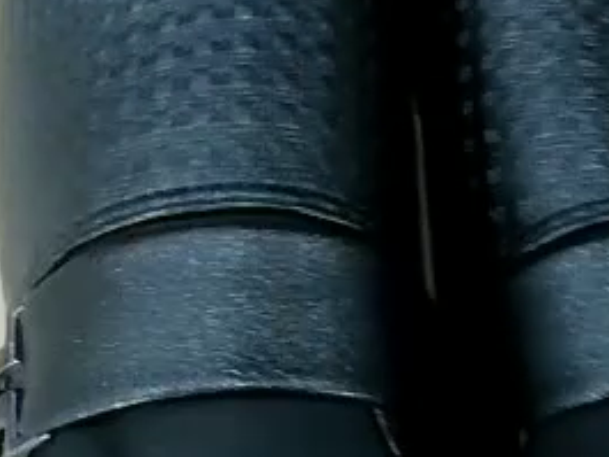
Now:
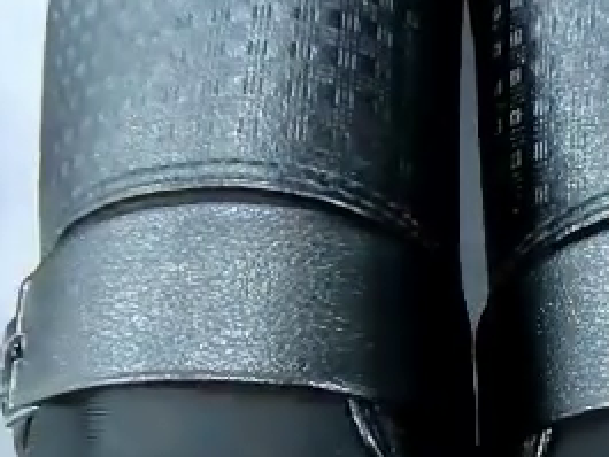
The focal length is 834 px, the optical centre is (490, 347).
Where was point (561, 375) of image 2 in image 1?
moved
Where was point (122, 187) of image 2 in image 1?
moved
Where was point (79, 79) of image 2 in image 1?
moved
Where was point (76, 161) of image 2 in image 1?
moved
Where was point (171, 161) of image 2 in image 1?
moved
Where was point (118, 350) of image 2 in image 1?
moved
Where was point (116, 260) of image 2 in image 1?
moved
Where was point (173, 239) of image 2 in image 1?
moved
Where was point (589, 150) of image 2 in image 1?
moved
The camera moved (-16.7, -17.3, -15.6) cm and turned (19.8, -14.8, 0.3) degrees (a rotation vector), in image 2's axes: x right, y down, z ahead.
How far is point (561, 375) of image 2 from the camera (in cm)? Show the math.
Same point in image 1: it moved, so can't triangulate
Depth by eye ≈ 11.1 cm
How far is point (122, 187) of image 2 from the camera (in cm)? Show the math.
Same point in image 1: it moved, so can't triangulate
Depth by eye ≈ 10.5 cm
